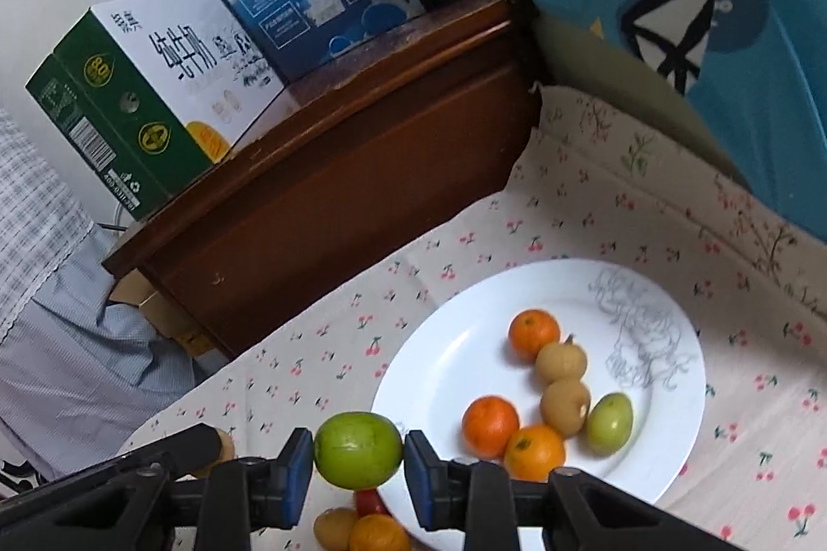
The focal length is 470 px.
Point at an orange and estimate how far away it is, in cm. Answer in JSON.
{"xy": [488, 419], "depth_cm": 23.2}
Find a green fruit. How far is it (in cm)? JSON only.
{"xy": [356, 447], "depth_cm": 14.0}
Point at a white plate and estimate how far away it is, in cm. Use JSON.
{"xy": [637, 337], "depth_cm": 23.1}
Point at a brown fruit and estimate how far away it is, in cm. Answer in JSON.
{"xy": [565, 405], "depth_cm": 21.3}
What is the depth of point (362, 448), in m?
0.140
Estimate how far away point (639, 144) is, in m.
0.237
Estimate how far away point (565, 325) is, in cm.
27.2
